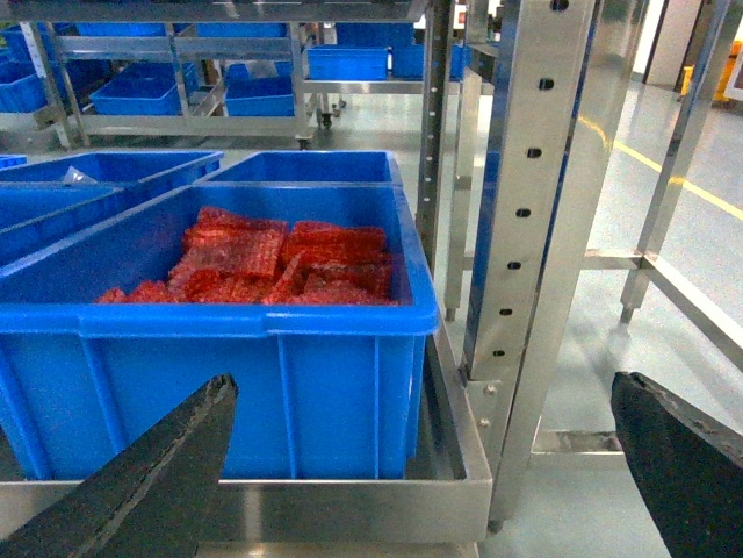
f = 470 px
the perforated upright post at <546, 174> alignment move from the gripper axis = 12.0 cm right / 3.7 cm down.
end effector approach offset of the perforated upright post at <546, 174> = 29.1 cm.
